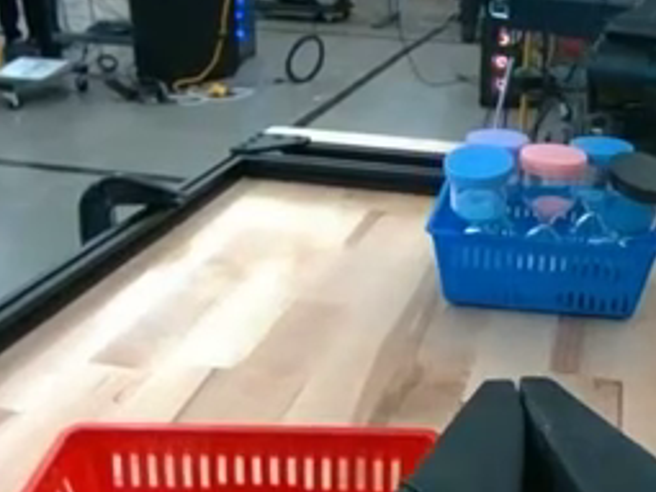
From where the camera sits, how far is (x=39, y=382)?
48.5cm

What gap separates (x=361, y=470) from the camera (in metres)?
0.336

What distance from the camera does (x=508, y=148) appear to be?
53.4 centimetres

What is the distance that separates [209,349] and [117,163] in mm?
3097

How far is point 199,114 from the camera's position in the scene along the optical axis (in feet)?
13.572

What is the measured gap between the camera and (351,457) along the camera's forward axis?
33.5cm

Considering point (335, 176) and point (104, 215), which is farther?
point (335, 176)

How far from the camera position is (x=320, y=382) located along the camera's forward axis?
474mm

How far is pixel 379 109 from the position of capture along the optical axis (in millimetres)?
4041

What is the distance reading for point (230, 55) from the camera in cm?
467.0

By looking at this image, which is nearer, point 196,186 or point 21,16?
point 196,186

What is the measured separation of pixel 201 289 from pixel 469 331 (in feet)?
0.614

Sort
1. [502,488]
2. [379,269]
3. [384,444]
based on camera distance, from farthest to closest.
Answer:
[379,269]
[384,444]
[502,488]

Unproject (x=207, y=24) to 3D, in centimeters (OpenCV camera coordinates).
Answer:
(-60.9, -115.0, 449.0)

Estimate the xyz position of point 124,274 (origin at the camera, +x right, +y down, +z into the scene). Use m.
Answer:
(-0.140, 0.020, 0.611)

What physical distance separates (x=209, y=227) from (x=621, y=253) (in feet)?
1.097

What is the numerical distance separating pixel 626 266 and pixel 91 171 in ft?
10.179

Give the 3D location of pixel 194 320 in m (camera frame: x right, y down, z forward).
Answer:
(-0.083, 0.048, 0.547)

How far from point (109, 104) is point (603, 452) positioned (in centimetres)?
441.5

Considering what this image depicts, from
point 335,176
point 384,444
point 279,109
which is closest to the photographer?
point 384,444

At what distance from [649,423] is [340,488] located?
187 mm

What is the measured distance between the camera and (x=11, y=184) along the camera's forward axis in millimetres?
3301

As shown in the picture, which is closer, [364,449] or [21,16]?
[364,449]
